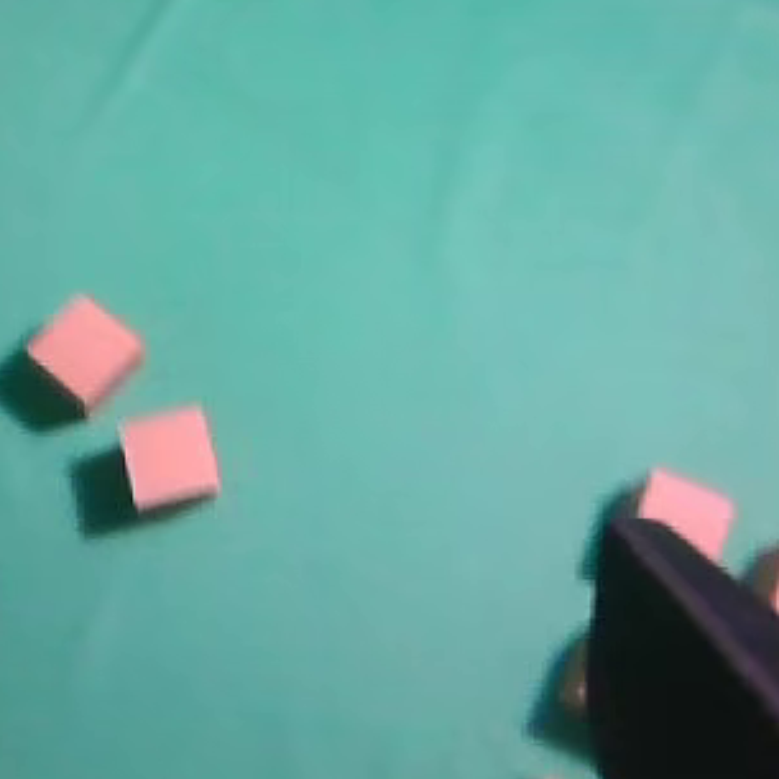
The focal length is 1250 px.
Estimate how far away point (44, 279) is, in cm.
49.0
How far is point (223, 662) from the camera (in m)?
0.440
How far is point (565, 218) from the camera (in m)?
0.515
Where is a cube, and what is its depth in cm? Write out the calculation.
Location: (85, 348)
Opposite edges: (54, 317), (119, 383)
Size in pixels = √((119 - 54)² + (383 - 317)²) = 93 px
True size ≈ 3.4 cm
Distance = focal length · true size / size in pixels = 1250 · 3.4 / 93 = 45.7 cm
